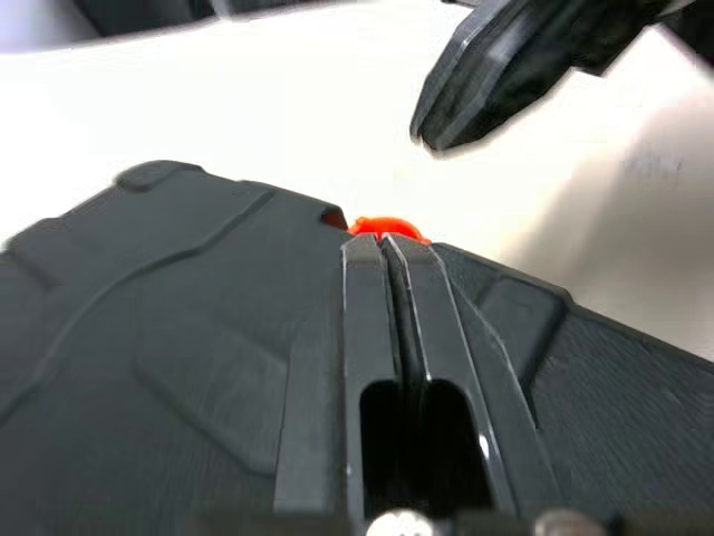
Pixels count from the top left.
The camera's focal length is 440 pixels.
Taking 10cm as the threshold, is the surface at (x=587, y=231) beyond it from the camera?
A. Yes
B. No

A.

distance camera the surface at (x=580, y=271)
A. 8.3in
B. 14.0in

A.

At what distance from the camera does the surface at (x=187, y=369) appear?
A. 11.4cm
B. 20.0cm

A.

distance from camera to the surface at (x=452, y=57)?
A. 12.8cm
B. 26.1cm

A.

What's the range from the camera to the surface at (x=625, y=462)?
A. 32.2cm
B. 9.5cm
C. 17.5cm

B.

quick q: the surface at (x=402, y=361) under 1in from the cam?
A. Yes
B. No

B.

